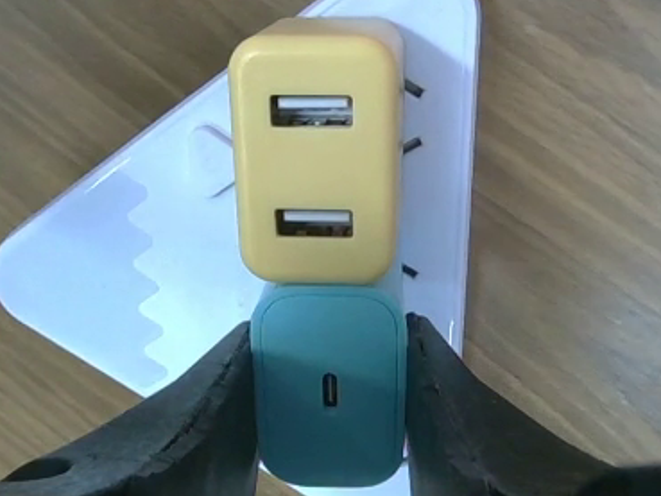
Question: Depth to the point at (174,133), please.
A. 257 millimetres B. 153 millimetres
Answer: B. 153 millimetres

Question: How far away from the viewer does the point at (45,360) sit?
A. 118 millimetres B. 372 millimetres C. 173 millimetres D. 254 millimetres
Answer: D. 254 millimetres

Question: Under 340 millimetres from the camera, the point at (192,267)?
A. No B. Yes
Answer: B. Yes

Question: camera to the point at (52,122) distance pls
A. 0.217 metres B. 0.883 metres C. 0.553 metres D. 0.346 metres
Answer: A. 0.217 metres

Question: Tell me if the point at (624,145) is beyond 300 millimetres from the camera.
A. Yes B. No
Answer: B. No

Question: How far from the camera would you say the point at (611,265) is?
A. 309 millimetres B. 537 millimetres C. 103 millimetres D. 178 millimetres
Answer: D. 178 millimetres

